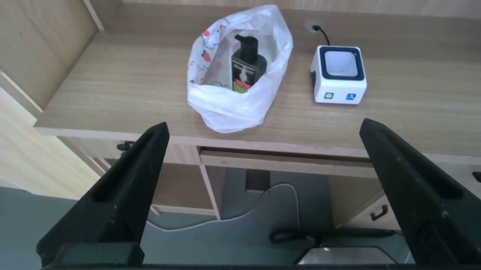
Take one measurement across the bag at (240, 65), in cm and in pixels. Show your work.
Actual span ≈ 20.1 cm
Edges: (192, 46), (280, 82)
Span in the image = √((280 − 192)² + (82 − 46)²) = 95 px
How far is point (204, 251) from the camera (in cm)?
102.6
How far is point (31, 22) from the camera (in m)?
0.498
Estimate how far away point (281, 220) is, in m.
1.089
